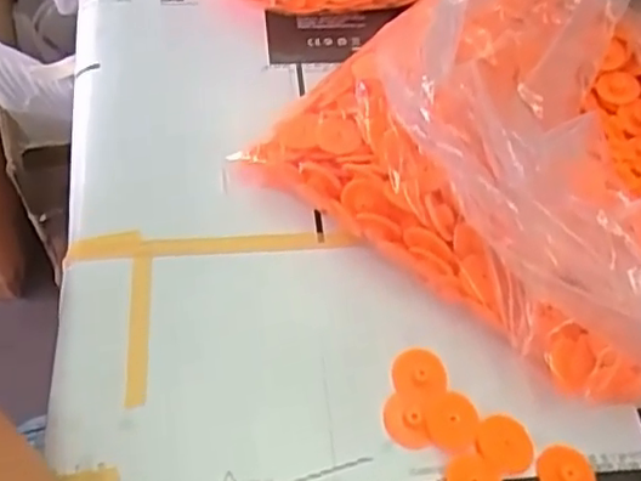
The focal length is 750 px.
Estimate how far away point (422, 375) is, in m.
0.308
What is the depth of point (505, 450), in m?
0.294
